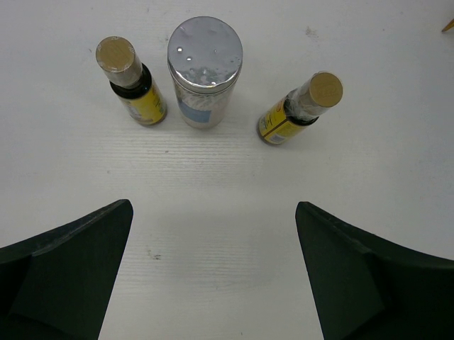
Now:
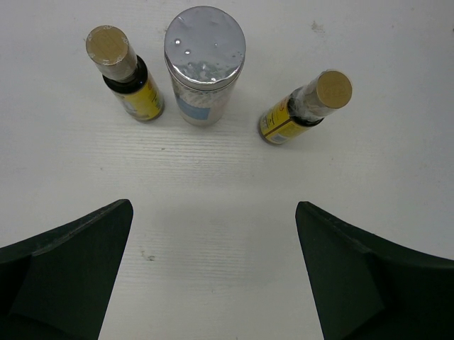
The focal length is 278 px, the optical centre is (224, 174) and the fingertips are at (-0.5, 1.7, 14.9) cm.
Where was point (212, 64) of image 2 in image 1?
[212, 69]
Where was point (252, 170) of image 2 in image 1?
[253, 170]
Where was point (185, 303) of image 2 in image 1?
[191, 300]
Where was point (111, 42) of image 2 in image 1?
[119, 52]
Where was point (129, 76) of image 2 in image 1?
[135, 82]
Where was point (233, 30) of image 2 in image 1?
[231, 38]
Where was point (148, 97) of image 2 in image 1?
[152, 102]
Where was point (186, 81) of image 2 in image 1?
[188, 86]
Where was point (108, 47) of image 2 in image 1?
[116, 56]
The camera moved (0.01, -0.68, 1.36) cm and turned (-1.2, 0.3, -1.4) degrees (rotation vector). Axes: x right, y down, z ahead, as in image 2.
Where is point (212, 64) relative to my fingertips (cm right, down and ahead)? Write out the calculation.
Same point in image 1: (212, 69)
Lens distortion: small
Corrected for the turn = (212, 69) rotated by (1.2, -0.3, 1.4) degrees = (213, 62)
Parallax in y = 62 - 64 = -2 px, too small to triangulate
Estimated depth: about 18.9 cm
Right of the camera = (x - centre x) * depth / focal length = (212 - 224) * 18.9 / 278 = -0.8 cm
Down from the camera = (y - centre y) * depth / focal length = (64 - 174) * 18.9 / 278 = -7.5 cm
From the fingertips = (right, down, depth) - fingertips = (-0.8, -7.5, 18.9) - (-0.5, 1.7, 14.9) = (-0.3, -9.2, 4.0) cm
Between the fingers? no
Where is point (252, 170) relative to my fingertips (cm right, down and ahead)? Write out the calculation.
Same point in image 1: (253, 170)
Lens distortion: small
Corrected for the turn = (253, 170) rotated by (1.2, -0.3, 1.4) degrees = (252, 165)
Parallax in y = 165 - 170 = -5 px, too small to triangulate
Estimated depth: about 34.0 cm
Right of the camera = (x - centre x) * depth / focal length = (252 - 224) * 34.0 / 278 = 3.4 cm
Down from the camera = (y - centre y) * depth / focal length = (170 - 174) * 34.0 / 278 = -0.5 cm
From the fingertips = (right, down, depth) - fingertips = (3.4, -0.5, 34.0) - (-0.5, 1.7, 14.9) = (3.9, -2.2, 19.1) cm
Between the fingers? no
